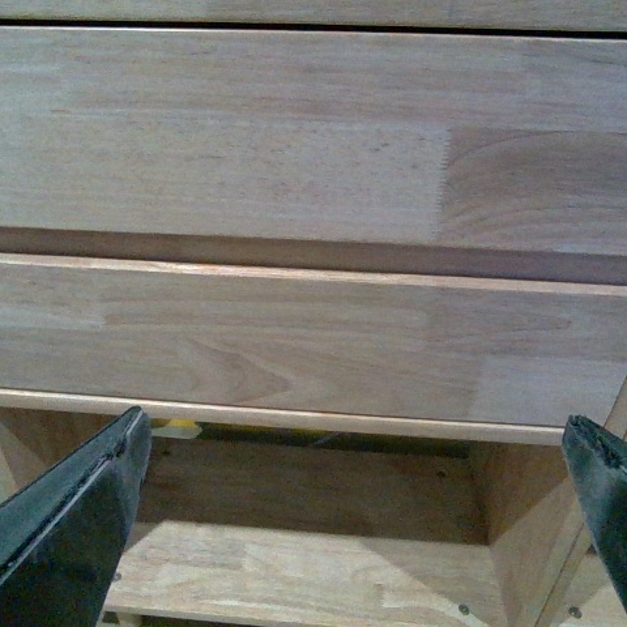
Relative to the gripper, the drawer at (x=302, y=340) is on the left.
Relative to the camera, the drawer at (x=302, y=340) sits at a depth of 16.1 inches.
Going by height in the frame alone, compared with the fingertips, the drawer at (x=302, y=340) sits higher.
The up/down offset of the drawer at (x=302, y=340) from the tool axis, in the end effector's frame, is 5.8 inches down.
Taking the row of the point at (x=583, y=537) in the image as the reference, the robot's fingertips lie above it.
